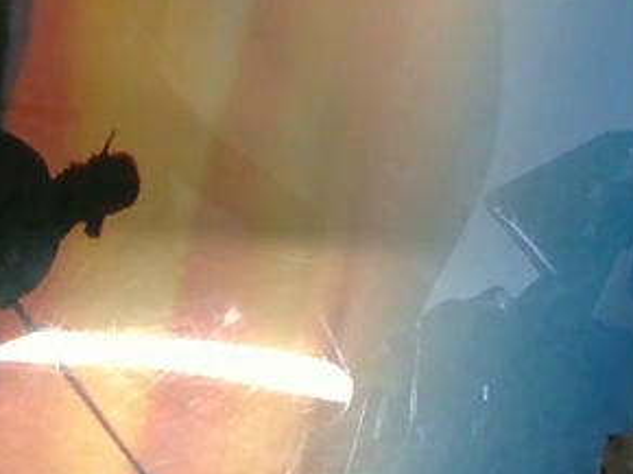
Is the spot at pixel (376, 359) less than 0.31 metres away from where the picture was taken?
yep
Is the spot at pixel (260, 274) less than 0.047 metres away from where the picture was taken?
nope
Is the spot at pixel (38, 256) less than 0.2 metres away from where the picture was taken?
yep
Is the spot at pixel (228, 422) less than 0.24 metres away from where the picture was taken?
yep
